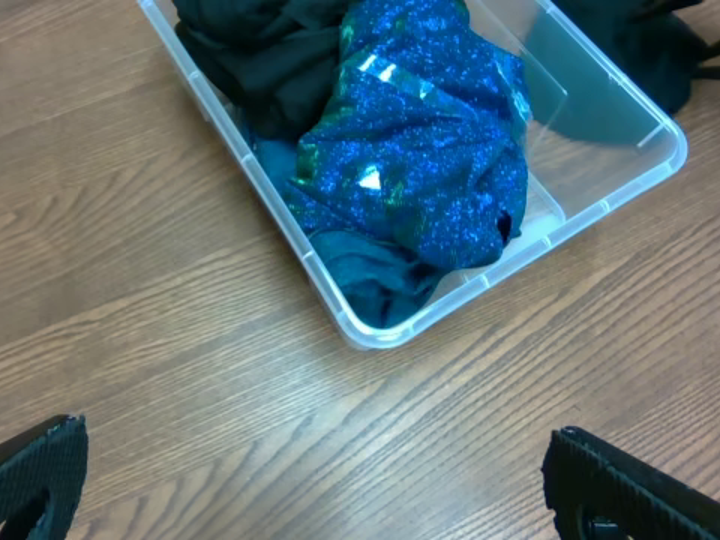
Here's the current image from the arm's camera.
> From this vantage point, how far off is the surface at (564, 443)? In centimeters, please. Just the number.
9.2
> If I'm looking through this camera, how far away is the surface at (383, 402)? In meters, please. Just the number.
0.403
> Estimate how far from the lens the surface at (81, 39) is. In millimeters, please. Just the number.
499
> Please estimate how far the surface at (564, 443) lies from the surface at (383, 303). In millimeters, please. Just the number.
249
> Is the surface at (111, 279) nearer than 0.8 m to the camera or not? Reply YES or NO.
YES
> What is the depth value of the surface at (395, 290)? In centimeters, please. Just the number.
33.3
